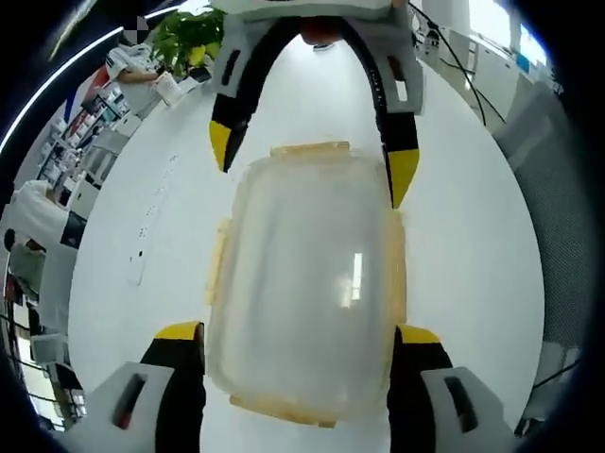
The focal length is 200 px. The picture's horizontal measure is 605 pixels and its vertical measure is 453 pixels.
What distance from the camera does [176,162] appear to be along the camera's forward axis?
0.327 metres

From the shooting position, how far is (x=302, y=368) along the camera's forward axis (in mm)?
144

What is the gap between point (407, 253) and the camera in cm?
16.3

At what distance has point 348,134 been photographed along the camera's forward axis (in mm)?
237

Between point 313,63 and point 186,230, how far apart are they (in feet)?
1.611

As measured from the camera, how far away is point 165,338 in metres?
0.070

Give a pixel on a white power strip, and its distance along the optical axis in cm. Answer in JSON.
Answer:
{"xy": [143, 241], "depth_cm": 26.7}

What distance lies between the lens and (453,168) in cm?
18.2

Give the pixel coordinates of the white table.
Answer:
(474,283)

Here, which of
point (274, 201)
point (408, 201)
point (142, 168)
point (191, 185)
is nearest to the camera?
point (408, 201)

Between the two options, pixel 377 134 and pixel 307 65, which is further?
pixel 307 65

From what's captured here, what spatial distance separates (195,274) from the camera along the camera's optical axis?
0.211 m

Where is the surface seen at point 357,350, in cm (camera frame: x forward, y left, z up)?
(14.1, -4.8, -9.7)

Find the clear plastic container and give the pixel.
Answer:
(302, 293)

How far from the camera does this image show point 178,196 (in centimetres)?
27.8

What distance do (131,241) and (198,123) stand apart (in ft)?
0.987

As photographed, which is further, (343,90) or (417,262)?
(343,90)

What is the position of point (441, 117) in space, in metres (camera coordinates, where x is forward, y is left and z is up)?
(0.217, -0.226, 0.185)

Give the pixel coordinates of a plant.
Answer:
(184, 42)

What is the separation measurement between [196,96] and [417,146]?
2.330ft

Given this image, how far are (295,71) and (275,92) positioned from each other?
0.117 meters
